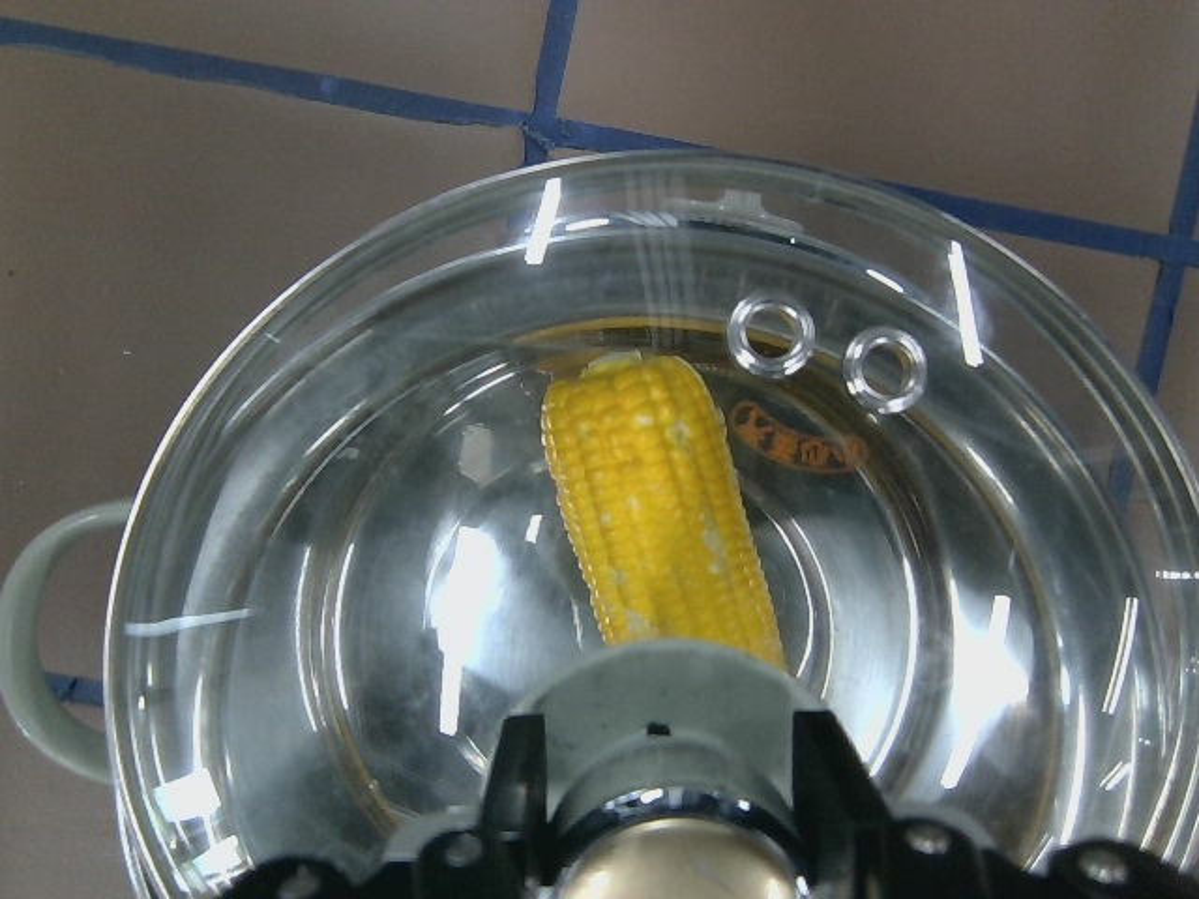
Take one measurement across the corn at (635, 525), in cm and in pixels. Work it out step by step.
True span ≈ 4.8 cm
Endpoints: (571, 543), (738, 499)
Span in the image = sqrt((738 - 571)^2 + (543 - 499)^2) = 173 px
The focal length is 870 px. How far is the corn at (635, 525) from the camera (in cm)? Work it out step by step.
Depth = focal length * true span / span in the image = 870 * 4.8 / 173 = 24.1 cm
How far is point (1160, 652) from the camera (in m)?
0.193
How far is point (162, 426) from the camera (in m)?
0.323
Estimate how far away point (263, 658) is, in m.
0.211
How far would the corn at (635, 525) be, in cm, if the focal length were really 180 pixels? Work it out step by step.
Depth = focal length * true span / span in the image = 180 * 4.8 / 173 = 5.0 cm
